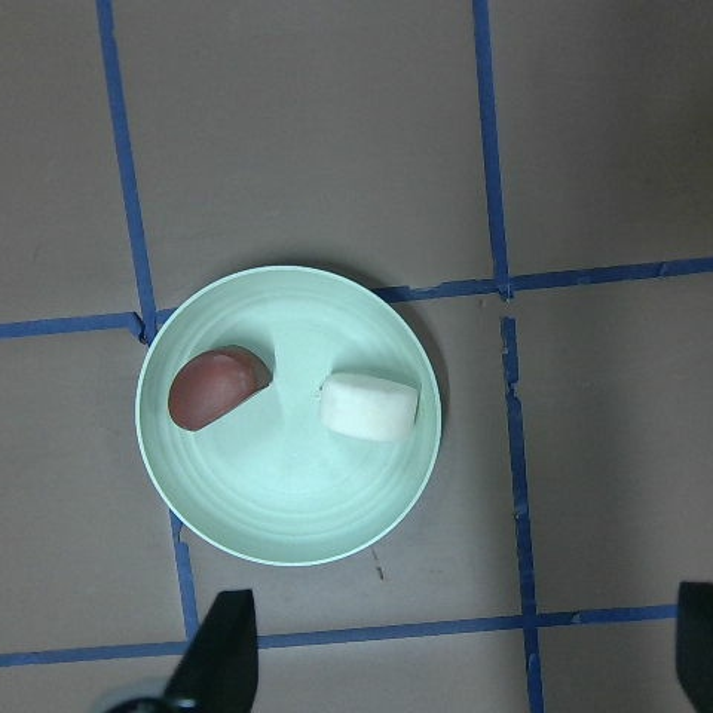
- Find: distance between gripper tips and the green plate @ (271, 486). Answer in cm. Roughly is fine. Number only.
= 34
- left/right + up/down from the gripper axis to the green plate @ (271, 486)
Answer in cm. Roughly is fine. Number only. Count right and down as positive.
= -11, 7
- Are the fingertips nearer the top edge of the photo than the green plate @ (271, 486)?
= no
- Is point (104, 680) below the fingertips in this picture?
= yes
